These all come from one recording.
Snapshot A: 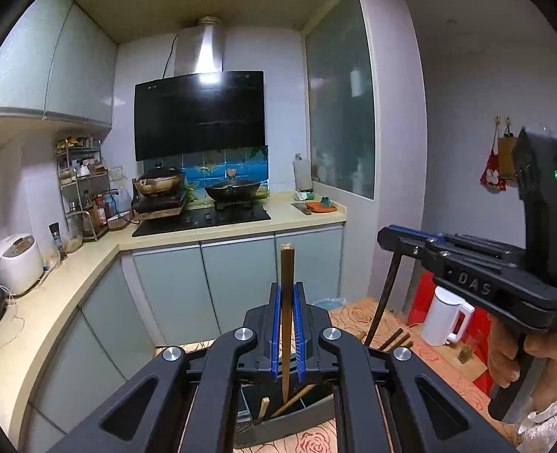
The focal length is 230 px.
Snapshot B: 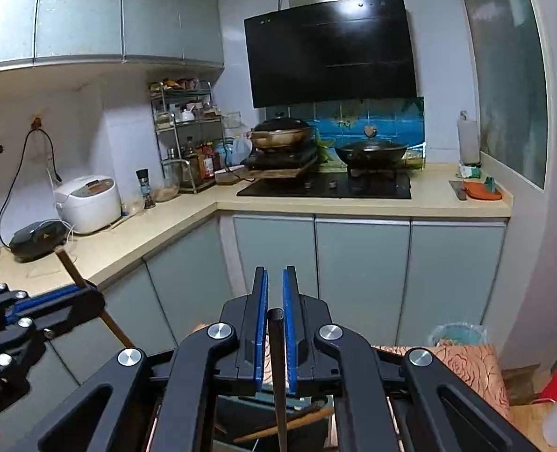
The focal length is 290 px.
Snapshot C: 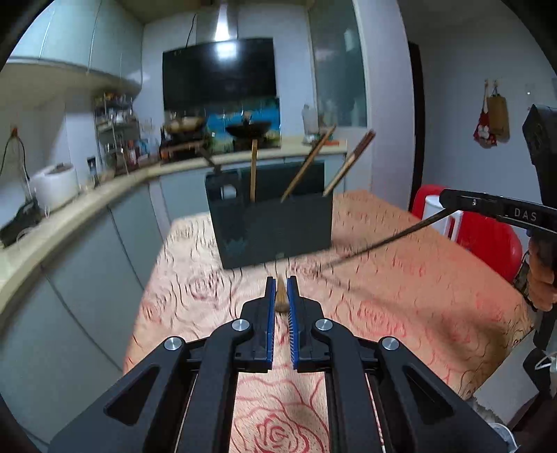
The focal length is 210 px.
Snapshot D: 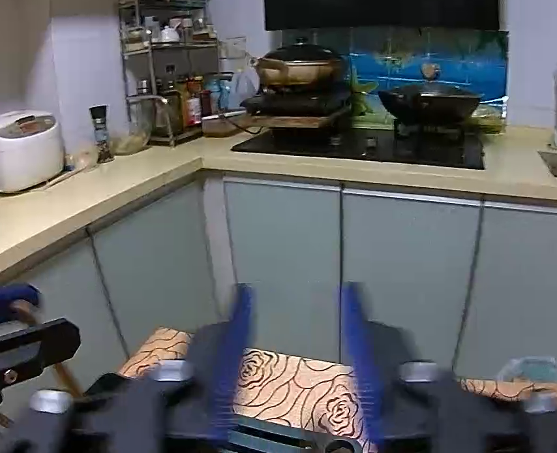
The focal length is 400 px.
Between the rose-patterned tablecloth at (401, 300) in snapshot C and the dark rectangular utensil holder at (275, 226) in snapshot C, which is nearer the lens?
The rose-patterned tablecloth
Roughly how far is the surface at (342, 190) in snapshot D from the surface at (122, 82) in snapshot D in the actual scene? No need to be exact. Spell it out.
Ninety centimetres
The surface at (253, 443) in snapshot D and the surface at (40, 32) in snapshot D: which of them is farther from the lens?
The surface at (40, 32) in snapshot D
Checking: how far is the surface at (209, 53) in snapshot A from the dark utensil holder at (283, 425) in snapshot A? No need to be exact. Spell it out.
One hundred seventy-six centimetres
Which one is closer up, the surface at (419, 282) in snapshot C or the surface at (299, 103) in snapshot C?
The surface at (419, 282) in snapshot C
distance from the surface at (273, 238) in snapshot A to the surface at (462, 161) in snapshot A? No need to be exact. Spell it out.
One hundred eighty-six centimetres
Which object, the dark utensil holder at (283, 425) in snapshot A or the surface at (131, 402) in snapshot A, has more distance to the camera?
The dark utensil holder at (283, 425) in snapshot A
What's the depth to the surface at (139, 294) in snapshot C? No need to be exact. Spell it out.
Eighty-one centimetres
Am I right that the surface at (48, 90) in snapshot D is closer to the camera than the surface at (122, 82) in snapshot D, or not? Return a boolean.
True
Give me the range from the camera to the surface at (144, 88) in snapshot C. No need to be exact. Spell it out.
One hundred nineteen centimetres
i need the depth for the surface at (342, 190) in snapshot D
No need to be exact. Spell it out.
One hundred three centimetres
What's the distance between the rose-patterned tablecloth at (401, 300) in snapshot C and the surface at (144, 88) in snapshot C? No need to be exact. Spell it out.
Two hundred one centimetres
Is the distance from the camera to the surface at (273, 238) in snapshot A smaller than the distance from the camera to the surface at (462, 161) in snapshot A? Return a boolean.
True
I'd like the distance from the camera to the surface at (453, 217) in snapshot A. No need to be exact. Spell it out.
One hundred seventy-three centimetres
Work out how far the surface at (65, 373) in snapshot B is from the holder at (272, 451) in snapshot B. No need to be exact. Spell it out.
Sixty-nine centimetres
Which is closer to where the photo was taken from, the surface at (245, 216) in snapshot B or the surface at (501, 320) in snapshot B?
The surface at (501, 320) in snapshot B
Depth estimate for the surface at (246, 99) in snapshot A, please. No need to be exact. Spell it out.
One hundred twenty-seven centimetres
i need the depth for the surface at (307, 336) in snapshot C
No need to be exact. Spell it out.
Eight centimetres
